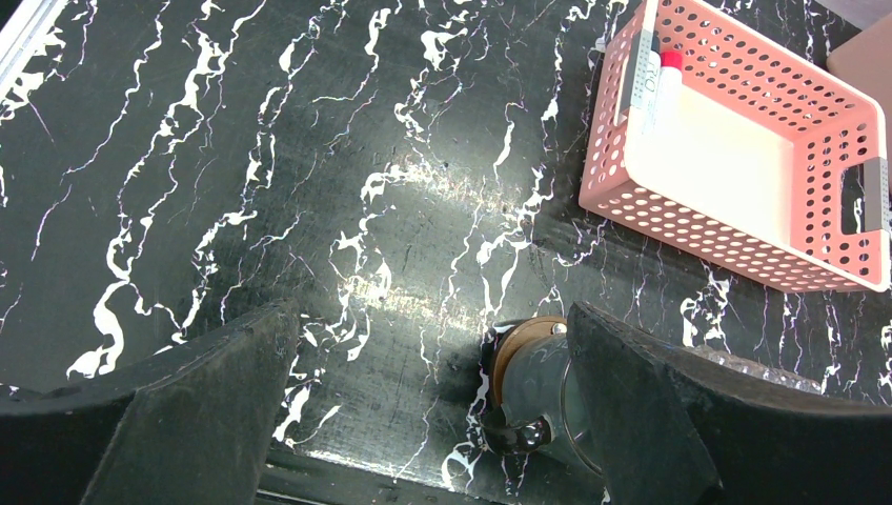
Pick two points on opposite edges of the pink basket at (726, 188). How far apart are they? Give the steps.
Physical size ≈ 21.7 cm
Opposite edges: (708, 260), (794, 55)
Size in the image = √((794 − 708)² + (260 − 55)²) = 222 px
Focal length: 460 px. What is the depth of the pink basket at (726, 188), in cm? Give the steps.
Depth = focal length × physical size / size in the image = 460 × 21.7 / 222 = 45.0 cm
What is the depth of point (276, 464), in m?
0.305
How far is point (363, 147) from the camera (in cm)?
36.9
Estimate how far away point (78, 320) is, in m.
0.286
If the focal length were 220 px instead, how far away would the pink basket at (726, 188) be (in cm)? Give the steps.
Depth = focal length × physical size / size in the image = 220 × 21.7 / 222 = 21.5 cm
